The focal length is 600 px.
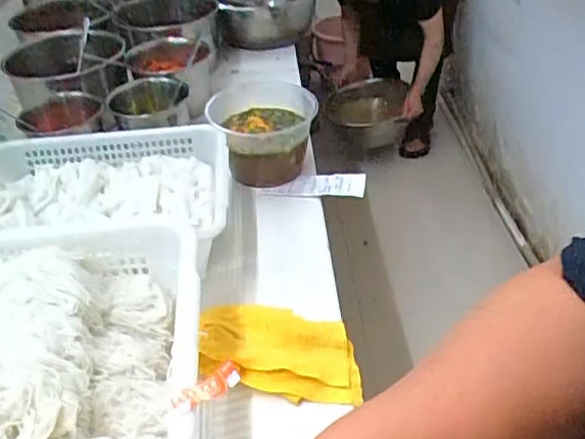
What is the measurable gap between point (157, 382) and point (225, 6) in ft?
3.15

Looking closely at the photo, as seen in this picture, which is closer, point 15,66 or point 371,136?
point 15,66

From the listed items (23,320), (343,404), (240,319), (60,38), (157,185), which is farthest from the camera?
(60,38)

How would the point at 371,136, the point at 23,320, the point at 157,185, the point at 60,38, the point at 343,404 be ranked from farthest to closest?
the point at 371,136 > the point at 60,38 > the point at 157,185 > the point at 343,404 > the point at 23,320

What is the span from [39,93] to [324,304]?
24.62 inches

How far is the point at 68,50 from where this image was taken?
1151 millimetres

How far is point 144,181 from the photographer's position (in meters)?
0.81

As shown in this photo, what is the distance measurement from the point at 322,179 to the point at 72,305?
0.46 metres

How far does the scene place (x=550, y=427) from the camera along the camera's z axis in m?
0.30

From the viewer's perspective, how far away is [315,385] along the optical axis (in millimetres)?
631

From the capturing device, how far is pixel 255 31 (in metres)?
1.30

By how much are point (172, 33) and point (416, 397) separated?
3.334 feet

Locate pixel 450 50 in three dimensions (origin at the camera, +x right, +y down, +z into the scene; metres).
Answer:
(0.554, -0.591, 2.108)

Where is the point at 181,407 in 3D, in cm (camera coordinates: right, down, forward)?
(-8.9, 15.1, 47.7)

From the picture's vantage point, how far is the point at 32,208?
0.82 m

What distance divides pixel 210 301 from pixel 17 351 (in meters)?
0.29

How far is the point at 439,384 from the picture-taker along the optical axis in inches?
10.72

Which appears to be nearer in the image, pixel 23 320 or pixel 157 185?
pixel 23 320

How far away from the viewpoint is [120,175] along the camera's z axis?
0.84m

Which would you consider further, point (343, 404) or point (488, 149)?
point (488, 149)

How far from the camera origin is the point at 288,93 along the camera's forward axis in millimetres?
967

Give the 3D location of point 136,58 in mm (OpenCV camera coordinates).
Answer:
(-305, -314, 1162)

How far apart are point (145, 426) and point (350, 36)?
7.306ft
